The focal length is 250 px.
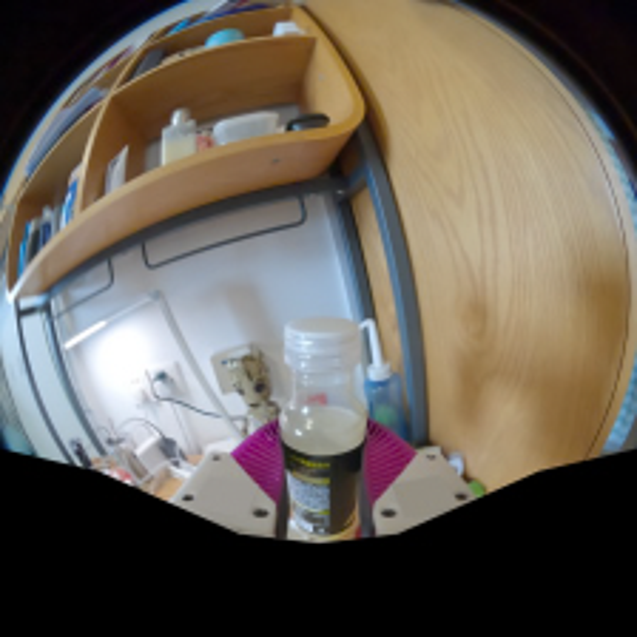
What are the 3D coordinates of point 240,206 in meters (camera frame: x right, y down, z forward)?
(-0.130, -0.181, 0.362)

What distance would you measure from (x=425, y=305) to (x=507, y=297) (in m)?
0.150

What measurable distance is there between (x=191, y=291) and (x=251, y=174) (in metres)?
0.293

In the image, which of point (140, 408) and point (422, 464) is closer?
point (422, 464)

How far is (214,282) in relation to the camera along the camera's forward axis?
1.610 feet

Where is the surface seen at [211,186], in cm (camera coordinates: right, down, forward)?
(-15.2, -18.4, 29.0)

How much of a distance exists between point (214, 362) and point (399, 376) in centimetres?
34.9

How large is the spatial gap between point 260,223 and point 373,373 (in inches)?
14.89

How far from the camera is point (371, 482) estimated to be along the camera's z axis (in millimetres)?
79

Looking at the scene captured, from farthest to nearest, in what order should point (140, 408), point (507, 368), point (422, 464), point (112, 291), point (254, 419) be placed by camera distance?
point (140, 408), point (112, 291), point (254, 419), point (507, 368), point (422, 464)

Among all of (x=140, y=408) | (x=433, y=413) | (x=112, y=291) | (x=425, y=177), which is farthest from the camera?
(x=140, y=408)

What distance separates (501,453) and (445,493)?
0.834 feet

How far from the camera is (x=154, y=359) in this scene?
47.5 cm

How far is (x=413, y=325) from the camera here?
1.143ft

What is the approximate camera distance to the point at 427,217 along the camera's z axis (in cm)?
26.7

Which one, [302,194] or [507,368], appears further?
[302,194]

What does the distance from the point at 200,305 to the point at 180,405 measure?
0.819 feet

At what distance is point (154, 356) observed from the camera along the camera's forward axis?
474mm

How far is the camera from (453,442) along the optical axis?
1.038 ft

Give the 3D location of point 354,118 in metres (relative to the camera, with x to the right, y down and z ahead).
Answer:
(0.045, -0.266, 0.248)

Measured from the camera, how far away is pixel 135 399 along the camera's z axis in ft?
1.533

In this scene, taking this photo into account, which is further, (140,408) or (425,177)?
(140,408)

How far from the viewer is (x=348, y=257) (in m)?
0.494
